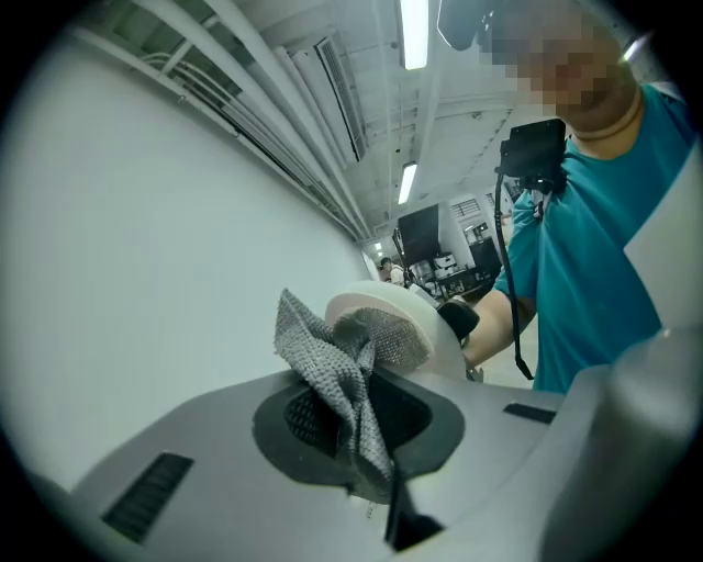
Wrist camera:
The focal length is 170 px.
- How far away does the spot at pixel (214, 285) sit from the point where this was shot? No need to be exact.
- About 20 inches.
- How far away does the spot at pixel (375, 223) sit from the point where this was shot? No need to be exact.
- About 156 inches.
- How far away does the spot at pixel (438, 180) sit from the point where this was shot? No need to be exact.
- About 106 inches.
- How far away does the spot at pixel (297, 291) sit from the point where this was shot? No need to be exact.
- About 41 inches.
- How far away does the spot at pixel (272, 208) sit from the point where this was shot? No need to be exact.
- About 43 inches.
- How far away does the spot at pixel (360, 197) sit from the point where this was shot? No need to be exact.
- About 109 inches.
